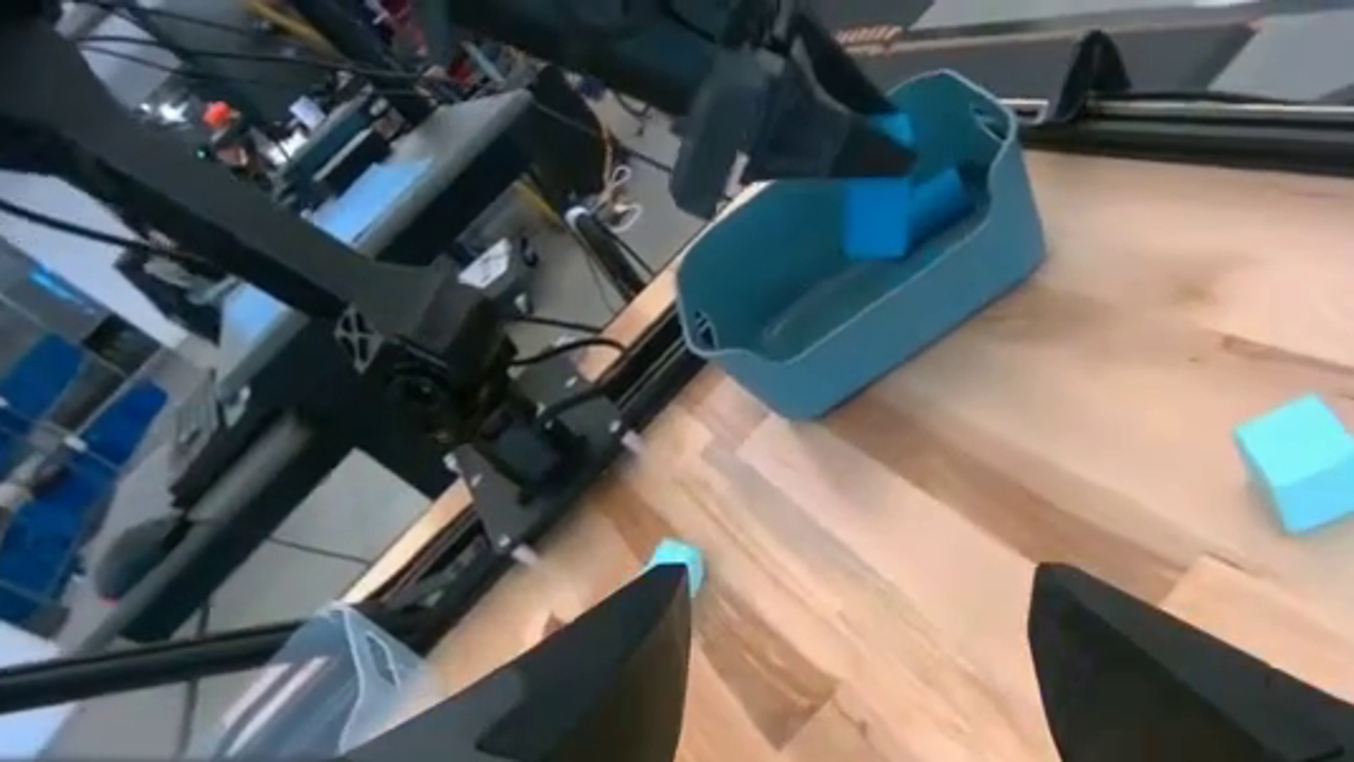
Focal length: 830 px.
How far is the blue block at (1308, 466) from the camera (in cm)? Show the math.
Real size ≈ 4.1 cm
Edge pixels: (1279, 408), (1335, 519)
Apparent size = √((1335 − 1279)² + (519 − 408)²) = 124 px
Depth = focal length × real size / apparent size = 830 × 4.1 / 124 = 27.4 cm
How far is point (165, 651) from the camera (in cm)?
49.3
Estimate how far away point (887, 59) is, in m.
3.086
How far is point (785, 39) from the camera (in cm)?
37.3
